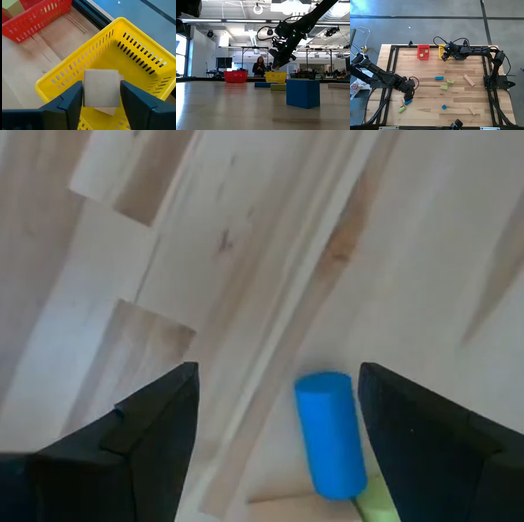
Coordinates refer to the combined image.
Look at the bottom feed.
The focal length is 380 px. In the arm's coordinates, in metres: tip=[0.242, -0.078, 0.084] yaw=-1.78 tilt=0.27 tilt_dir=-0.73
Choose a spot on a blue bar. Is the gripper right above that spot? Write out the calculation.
Blue bar: at (328, 434)
Spot straight below the gripper: (243, 328)
Offset right in the picture ≈ 0.044 m
Offset up in the picture ≈ -0.057 m
Picture right, in the arm's axes = (cos(yaw), sin(yaw)) = (cos(-1.78), sin(-1.78)) = (-0.208, -0.978)
Picture up, in the arm's axes = (-sin(yaw), cos(yaw)) = (0.978, -0.208)
Move = offset right × picture right + offset up × picture up = 0.044 × (-0.208, -0.978) + (-0.057) × (0.978, -0.208) = (-0.065, -0.031) m
Target = tip + move = (0.242, -0.078) + (-0.065, -0.031) = (0.177, -0.109) m
Distance to move = √((-0.065)² + (-0.031)²) = 0.072 m
Lined up (within 0.02 m)? 0.072 ≥ 0.02, so no
